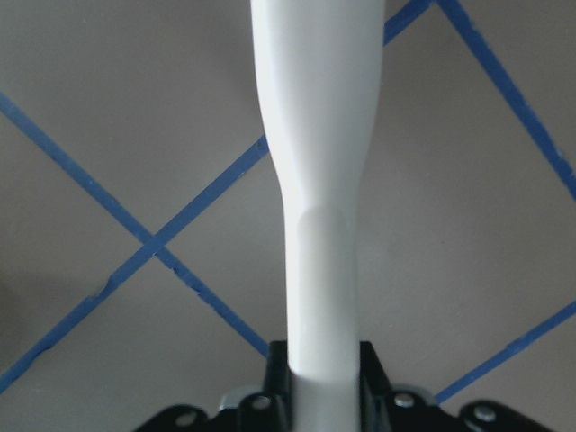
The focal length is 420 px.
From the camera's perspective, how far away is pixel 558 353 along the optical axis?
315 mm

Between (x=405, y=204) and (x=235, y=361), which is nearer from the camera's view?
(x=405, y=204)

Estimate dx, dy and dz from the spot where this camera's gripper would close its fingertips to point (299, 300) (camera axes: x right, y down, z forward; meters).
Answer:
(-0.009, -0.034, -0.035)

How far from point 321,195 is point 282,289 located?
7.36 inches

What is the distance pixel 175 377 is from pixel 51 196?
16.0 centimetres

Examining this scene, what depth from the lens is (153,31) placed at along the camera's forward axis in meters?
0.24

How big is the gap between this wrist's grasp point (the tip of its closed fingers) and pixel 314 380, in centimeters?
3.8

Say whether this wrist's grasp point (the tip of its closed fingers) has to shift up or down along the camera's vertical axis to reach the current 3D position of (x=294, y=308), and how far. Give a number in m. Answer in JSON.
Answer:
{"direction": "up", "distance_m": 0.031}

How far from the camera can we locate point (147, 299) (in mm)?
298

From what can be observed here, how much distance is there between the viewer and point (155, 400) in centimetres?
32.7

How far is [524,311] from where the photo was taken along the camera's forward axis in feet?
1.00

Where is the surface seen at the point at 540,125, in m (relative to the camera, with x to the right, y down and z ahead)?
(0.156, -0.055, 0.262)

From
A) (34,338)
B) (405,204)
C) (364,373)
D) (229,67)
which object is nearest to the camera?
(364,373)

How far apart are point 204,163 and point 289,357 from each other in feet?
0.55

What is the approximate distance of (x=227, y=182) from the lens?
271mm

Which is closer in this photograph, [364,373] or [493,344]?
[364,373]

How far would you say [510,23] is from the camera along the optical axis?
0.24 meters

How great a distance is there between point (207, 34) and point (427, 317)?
24.2cm

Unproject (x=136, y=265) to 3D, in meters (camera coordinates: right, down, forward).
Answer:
(-0.109, 0.037, 0.289)

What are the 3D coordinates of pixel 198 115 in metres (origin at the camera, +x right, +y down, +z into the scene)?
(-0.059, -0.060, 0.257)

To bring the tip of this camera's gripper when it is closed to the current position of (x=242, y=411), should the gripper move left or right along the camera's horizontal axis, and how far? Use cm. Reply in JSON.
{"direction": "left", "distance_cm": 2.4}

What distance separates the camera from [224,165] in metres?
0.27

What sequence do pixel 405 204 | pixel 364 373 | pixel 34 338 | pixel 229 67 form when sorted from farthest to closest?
1. pixel 34 338
2. pixel 405 204
3. pixel 229 67
4. pixel 364 373

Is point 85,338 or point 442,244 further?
point 85,338

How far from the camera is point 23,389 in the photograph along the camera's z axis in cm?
32.2

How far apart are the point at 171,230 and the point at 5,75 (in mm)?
134

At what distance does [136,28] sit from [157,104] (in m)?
0.04
